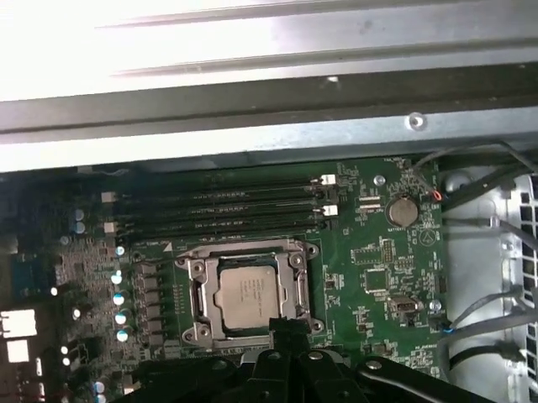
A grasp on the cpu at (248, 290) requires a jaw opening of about 0.045 metres.
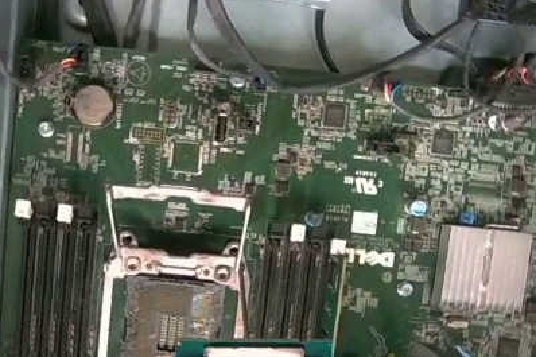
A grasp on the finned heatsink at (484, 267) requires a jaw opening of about 0.046 metres.
